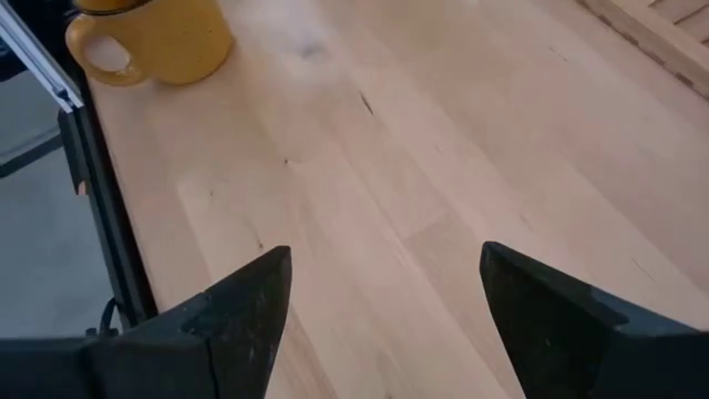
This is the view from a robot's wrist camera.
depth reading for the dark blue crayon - dark blue crayon not visible
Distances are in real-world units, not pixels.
pixel (93,155) / pixel (298,84) distance - 8 inches
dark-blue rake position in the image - not in frame
pixel (331,216) depth - 11 inches
the amber mug at (154,39) distance from pixel (437,266) - 12 inches
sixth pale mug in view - false
